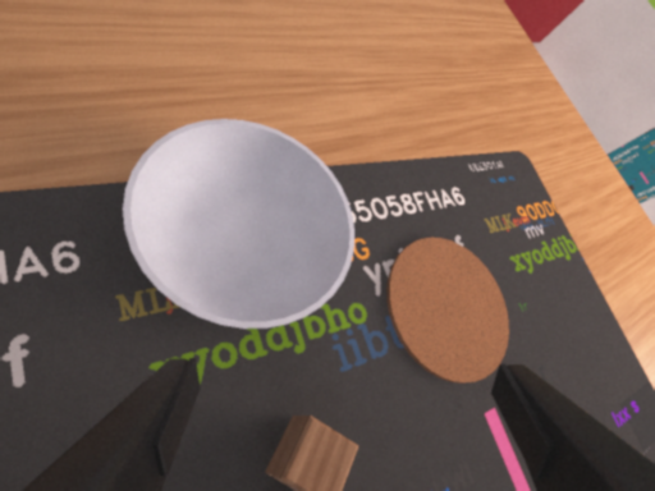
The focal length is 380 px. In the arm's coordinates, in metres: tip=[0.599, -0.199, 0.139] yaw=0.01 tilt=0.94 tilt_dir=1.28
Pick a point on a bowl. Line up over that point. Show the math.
Bowl: pixel (238, 224)
Where the gripper would land if lowered straight down: (264, 392)
Gap right in the picture ~ -0.023 m
Gap up in the picture ~ 0.090 m
Picture right, in the arm's axes = (cos(yaw), sin(yaw)) = (cos(0.01), sin(0.01)) = (1.000, 0.010)
Picture up, in the arm's axes = (-sin(yaw), cos(yaw)) = (-0.010, 1.000)
Move = gap right * picture right + gap up * picture up = -0.023 * (1.000, 0.010) + 0.090 * (-0.010, 1.000) = (-0.024, 0.090) m
New position = tip + move = (0.599, -0.199) + (-0.024, 0.090) = (0.575, -0.109) m
Length of the move = sqrt((-0.024)**2 + 0.090**2) = 0.093 m
Lined up before moving (within 0.02 m)? 0.093 >= 0.02, so no
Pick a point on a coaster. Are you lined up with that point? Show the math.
Coaster: pixel (448, 310)
Where the gripper would land if lowered straight down: (264, 392)
Gap right in the picture ~ 0.124 m
Gap up in the picture ~ 0.057 m
Picture right, in the arm's axes = (cos(yaw), sin(yaw)) = (cos(0.01), sin(0.01)) = (1.000, 0.010)
Picture up, in the arm's axes = (-sin(yaw), cos(yaw)) = (-0.010, 1.000)
Move = gap right * picture right + gap up * picture up = 0.124 * (1.000, 0.010) + 0.057 * (-0.010, 1.000) = (0.123, 0.058) m
New position = tip + move = (0.599, -0.199) + (0.123, 0.058) = (0.722, -0.141) m
Length of the move = sqrt(0.123**2 + 0.058**2) = 0.136 m
Lined up (within 0.02 m)? 0.136 >= 0.02, so no
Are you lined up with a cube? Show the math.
Cube: pixel (312, 457)
Where the gripper would land if lowered straight down: (264, 392)
Gap right in the picture ~ 0.017 m
Gap up in the picture ~ -0.027 m
Picture right, in the arm's axes = (cos(yaw), sin(yaw)) = (cos(0.01), sin(0.01)) = (1.000, 0.010)
Picture up, in the arm's axes = (-sin(yaw), cos(yaw)) = (-0.010, 1.000)
Move = gap right * picture right + gap up * picture up = 0.017 * (1.000, 0.010) + (-0.027) * (-0.010, 1.000) = (0.017, -0.027) m
New position = tip + move = (0.599, -0.199) + (0.017, -0.027) = (0.616, -0.226) m
Length of the move = sqrt(0.017**2 + (-0.027)**2) = 0.032 m
Lined up (within 0.02 m)? 0.032 >= 0.02, so no
